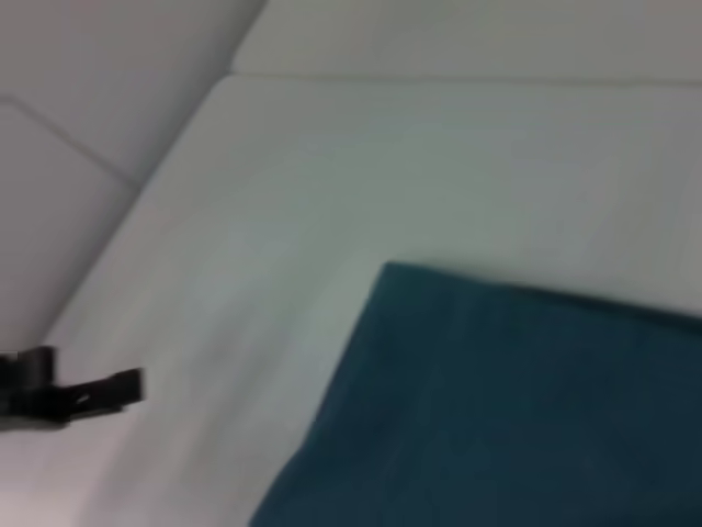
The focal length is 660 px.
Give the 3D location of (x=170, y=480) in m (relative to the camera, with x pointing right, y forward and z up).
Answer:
(-0.137, 0.490, -0.156)

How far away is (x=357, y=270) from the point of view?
0.48 meters

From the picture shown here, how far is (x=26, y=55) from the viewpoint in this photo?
67.7 cm

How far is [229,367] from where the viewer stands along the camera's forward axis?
1.674 ft

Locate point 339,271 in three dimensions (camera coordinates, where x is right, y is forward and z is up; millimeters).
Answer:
(-13, 488, -4)

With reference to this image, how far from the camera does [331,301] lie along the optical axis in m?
0.48

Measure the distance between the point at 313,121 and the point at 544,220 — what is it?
0.28 meters

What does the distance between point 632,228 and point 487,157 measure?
122mm

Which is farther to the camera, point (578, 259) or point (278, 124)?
point (278, 124)

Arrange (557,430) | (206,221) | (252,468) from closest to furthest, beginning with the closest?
1. (557,430)
2. (252,468)
3. (206,221)

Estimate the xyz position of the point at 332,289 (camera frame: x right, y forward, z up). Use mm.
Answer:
(-18, 483, -17)

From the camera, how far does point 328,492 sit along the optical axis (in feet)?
1.31

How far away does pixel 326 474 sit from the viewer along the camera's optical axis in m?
0.41

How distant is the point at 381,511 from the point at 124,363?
0.32 metres

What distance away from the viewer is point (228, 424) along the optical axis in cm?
48.1

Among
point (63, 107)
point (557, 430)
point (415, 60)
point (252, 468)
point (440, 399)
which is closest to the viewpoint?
point (557, 430)

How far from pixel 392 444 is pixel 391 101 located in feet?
0.96

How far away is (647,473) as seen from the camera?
0.994 feet

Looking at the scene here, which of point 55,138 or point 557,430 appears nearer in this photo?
point 557,430

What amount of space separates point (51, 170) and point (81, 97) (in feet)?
0.28

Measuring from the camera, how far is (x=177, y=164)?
0.72 meters

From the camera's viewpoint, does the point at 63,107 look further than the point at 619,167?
Yes

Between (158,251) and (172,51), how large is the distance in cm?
26.4
